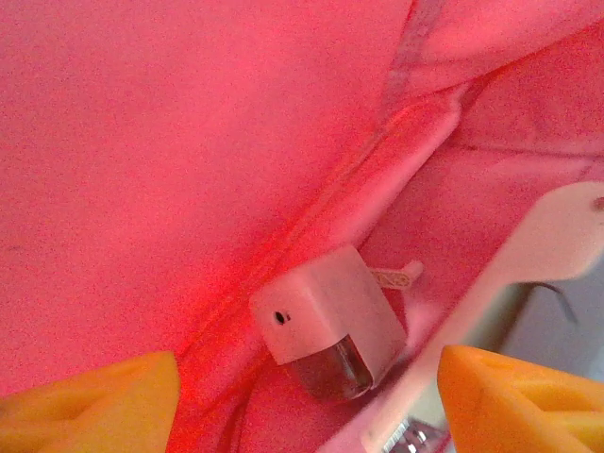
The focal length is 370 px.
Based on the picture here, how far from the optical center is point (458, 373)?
0.083 m

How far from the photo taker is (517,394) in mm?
66

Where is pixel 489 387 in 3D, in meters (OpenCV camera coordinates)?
(0.036, 0.031, 0.070)

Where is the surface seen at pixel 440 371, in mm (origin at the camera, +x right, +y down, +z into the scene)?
(35, 37, 93)

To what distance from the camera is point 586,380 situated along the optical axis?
0.231 ft

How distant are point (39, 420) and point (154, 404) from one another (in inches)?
0.85

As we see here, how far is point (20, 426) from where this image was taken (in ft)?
0.198

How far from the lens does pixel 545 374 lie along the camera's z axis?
73mm

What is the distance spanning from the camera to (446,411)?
0.090 meters

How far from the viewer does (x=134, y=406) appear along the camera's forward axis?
0.239 ft

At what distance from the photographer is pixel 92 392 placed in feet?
0.233

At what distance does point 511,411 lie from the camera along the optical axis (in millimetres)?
63

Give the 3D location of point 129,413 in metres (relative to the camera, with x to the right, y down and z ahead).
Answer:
(-0.034, 0.036, 0.071)
